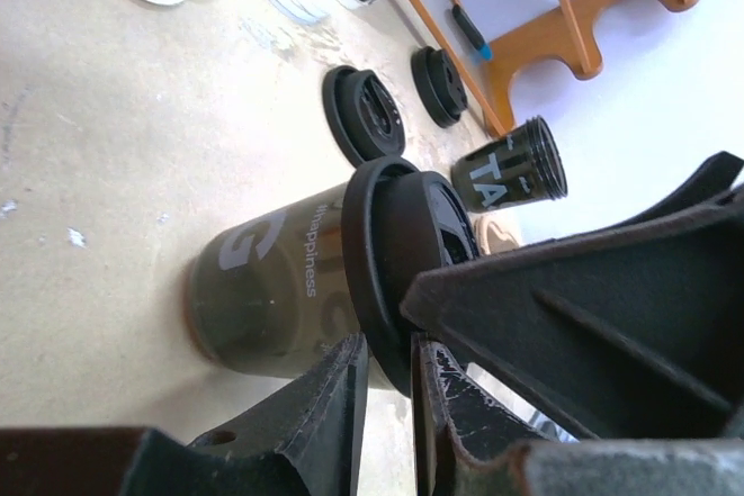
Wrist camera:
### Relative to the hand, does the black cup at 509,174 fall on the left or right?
right

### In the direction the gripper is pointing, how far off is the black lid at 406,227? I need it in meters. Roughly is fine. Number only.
0.03

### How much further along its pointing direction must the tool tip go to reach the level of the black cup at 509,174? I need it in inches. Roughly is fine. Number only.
12

